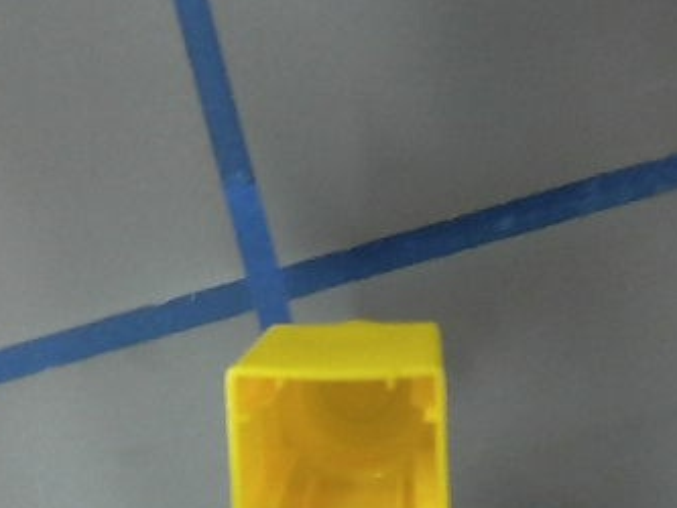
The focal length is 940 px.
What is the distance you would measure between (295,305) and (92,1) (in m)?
0.099

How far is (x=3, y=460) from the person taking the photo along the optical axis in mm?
270

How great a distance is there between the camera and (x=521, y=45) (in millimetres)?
253

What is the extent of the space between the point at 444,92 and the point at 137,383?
11.7 cm

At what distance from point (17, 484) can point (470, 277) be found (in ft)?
0.465

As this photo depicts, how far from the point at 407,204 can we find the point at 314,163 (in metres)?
0.028

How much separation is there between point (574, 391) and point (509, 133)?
0.241ft

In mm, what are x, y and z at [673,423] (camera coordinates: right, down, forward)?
(93, 47, 256)

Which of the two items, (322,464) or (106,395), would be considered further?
(106,395)

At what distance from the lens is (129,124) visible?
10.25 inches

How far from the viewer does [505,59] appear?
253 millimetres

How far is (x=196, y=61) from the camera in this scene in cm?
25.8

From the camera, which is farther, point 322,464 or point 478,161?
point 478,161

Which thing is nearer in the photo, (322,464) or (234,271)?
(322,464)

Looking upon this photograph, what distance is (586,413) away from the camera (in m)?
0.257

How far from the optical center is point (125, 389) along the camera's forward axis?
26.6 centimetres

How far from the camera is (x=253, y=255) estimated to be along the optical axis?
10.23 inches

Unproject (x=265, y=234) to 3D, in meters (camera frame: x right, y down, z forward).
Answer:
(-0.020, -0.005, 0.259)

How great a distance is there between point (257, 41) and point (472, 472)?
0.435ft

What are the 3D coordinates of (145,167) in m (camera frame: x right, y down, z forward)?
(-0.053, -0.024, 0.261)

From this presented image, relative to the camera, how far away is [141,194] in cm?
26.1
